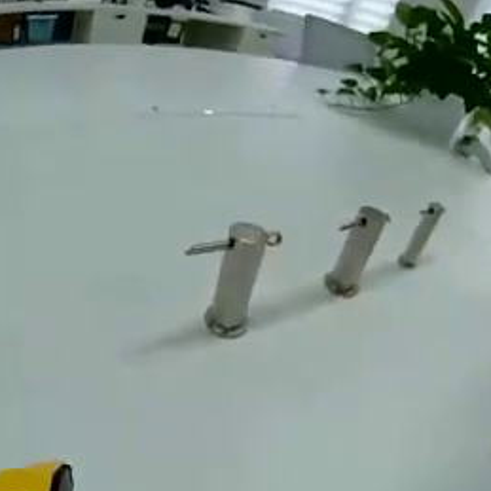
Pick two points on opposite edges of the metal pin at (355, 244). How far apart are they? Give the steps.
Actual span ≈ 6.7 cm
Edges: (335, 292), (372, 206)
Span in pixels = √((372 − 335)² + (292 − 206)²) = 94 px
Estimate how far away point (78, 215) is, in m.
0.265
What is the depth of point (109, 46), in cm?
78.8
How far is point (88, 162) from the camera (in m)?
0.326
